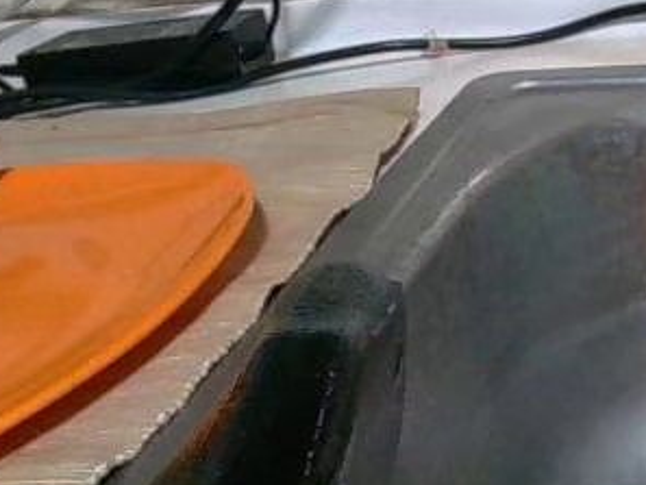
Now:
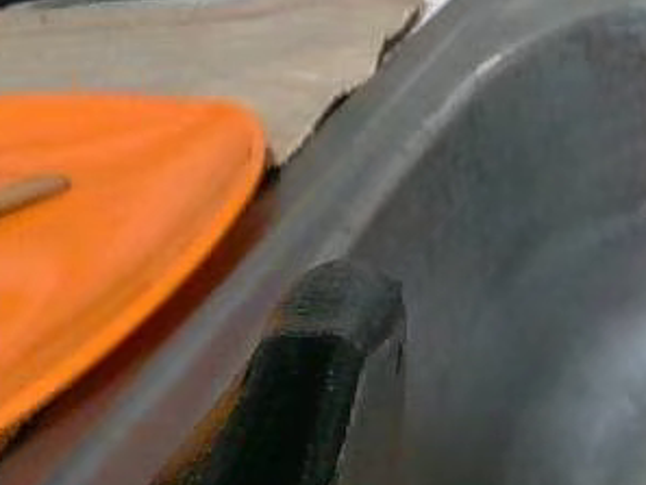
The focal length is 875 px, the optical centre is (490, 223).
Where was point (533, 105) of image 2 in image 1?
[523, 213]
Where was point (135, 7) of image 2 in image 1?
[141, 117]
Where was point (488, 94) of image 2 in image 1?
[479, 205]
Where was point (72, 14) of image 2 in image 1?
[80, 123]
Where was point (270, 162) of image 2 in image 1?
[274, 280]
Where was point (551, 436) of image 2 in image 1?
out of view
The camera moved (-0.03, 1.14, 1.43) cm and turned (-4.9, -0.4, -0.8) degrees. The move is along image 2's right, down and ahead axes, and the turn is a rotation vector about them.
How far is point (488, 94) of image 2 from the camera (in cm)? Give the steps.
Same point in image 1: (479, 205)
Lens distortion: small
Without the rotation = (479, 205) rotated by (4.9, 0.4, 0.8) degrees = (486, 130)
Parallax in y = 130 − 94 = 36 px
Pixels from centre = 130 − 223 = -93 px
Depth = (focal length × move down − pixels from centre × move ahead) ÷ parallax = (875 × 1.14 − (-93) × 1.43) ÷ 36 = (997.5 − (-132.99)) ÷ 36 = 1130.49 ÷ 36 = 31.4 cm
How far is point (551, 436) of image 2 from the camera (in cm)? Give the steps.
Same point in image 1: out of view, so can't triangulate
Depth ≈ 34.6 cm
